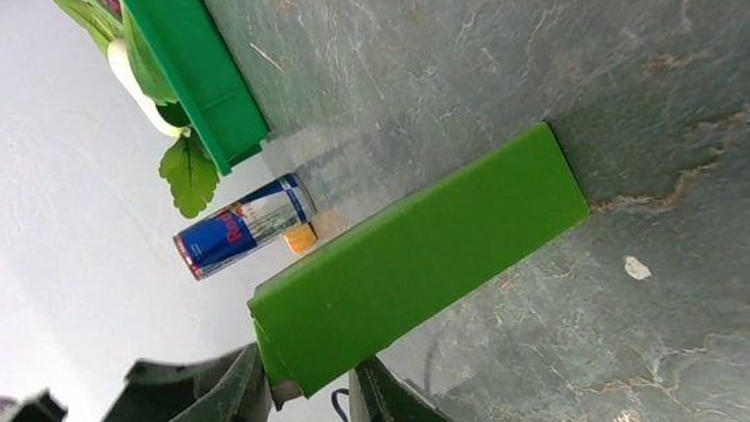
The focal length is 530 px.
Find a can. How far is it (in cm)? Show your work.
Pixel: (215, 242)
Edge pixels: (232, 204), (257, 248)
Apparent size = sqrt((257 - 232)^2 + (248 - 204)^2) = 51 px
Real size: about 4.8 cm
Distance = focal length * real size / apparent size = 530 * 4.8 / 51 = 49.9 cm
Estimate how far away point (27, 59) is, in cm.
73.8
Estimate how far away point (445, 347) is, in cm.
32.4
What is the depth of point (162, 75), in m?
0.49
